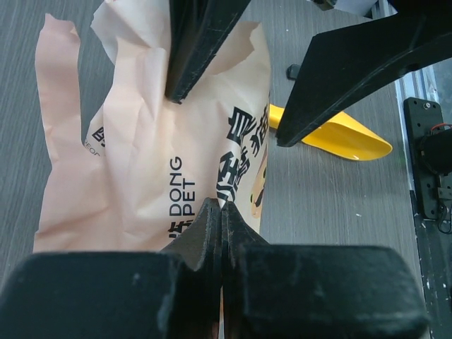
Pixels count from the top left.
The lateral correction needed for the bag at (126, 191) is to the left.
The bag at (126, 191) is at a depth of 0.141 meters.
